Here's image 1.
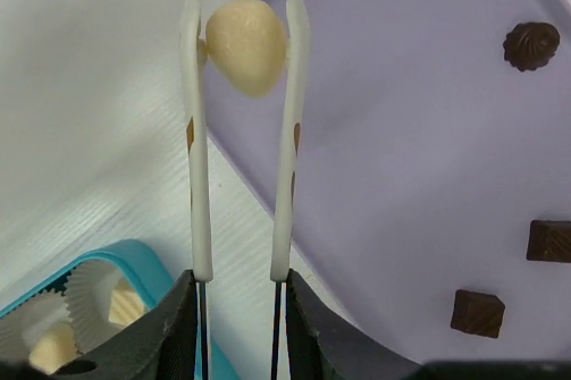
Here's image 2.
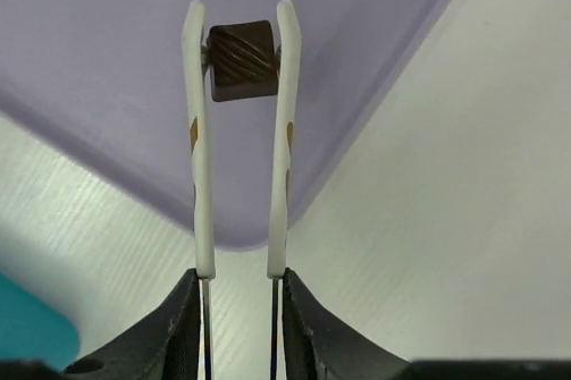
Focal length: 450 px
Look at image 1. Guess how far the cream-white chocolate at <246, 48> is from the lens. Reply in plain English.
It's roughly 0.151 m from the lens.
